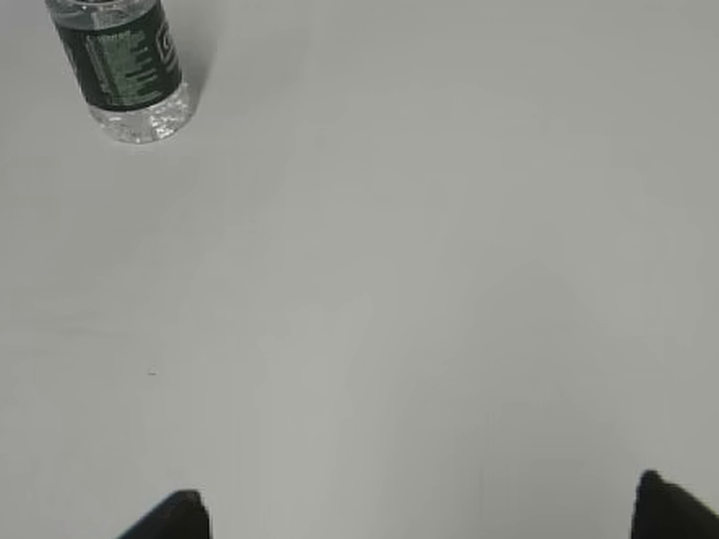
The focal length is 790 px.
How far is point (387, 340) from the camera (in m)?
0.426
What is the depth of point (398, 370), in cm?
41.5
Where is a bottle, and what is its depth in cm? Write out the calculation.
Pixel: (125, 67)
Edges: (77, 79), (174, 46)
Size in pixels = sqrt((174 - 77)^2 + (79 - 46)^2) = 102 px
Physical size: about 5.7 cm
Distance = focal length * physical size / size in pixels = 790 * 5.7 / 102 = 44.1 cm
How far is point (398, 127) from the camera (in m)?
0.524
